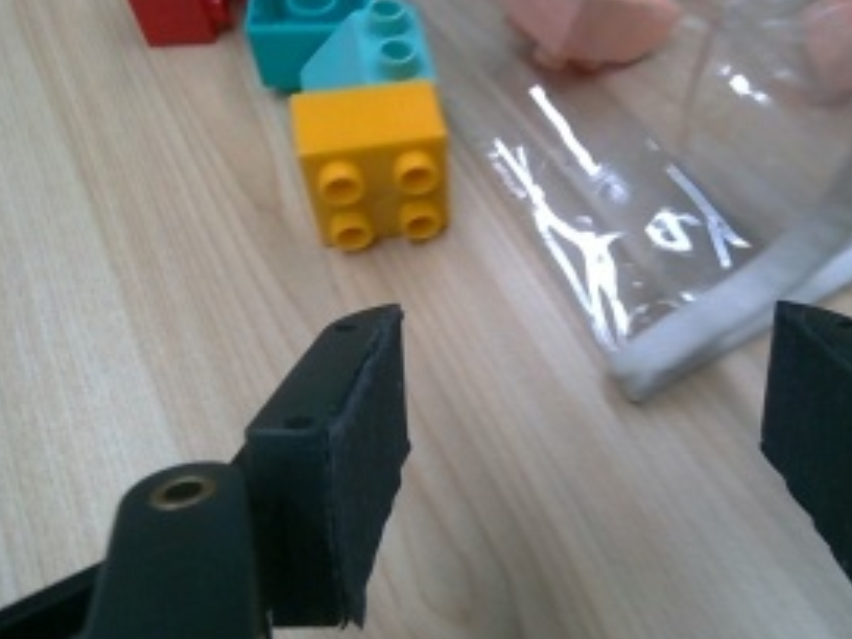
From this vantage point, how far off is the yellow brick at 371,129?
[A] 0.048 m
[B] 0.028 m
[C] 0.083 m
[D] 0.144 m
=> [D]
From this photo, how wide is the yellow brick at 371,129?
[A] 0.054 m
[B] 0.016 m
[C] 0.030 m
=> [C]
